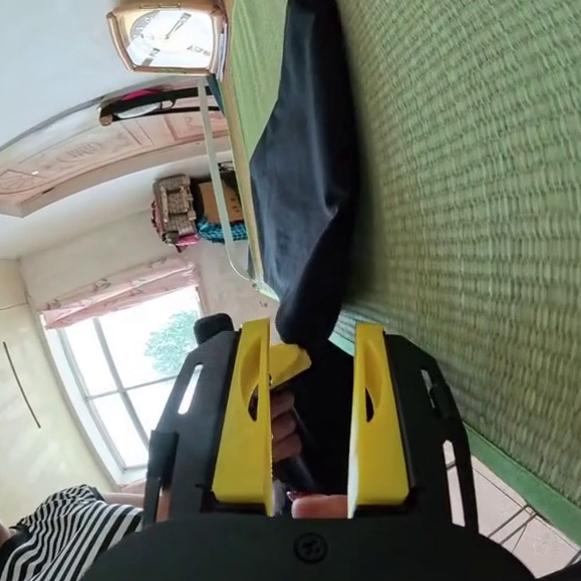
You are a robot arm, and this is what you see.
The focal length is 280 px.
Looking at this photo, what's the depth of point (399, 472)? 0.057 m.
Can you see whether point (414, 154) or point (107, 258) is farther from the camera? Point (107, 258).
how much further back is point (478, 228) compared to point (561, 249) 0.037 m.
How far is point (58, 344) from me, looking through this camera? 2.922 m.
